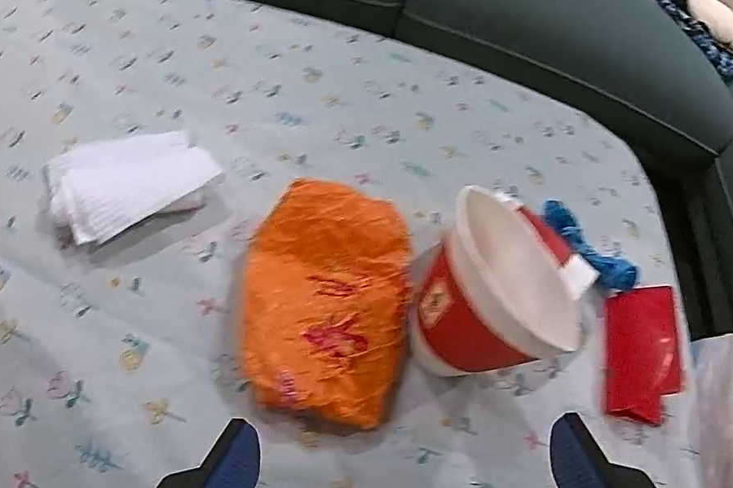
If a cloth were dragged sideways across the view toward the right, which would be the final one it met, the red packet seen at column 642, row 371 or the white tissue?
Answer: the red packet
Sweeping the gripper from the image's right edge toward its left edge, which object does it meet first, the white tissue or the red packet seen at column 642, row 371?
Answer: the red packet
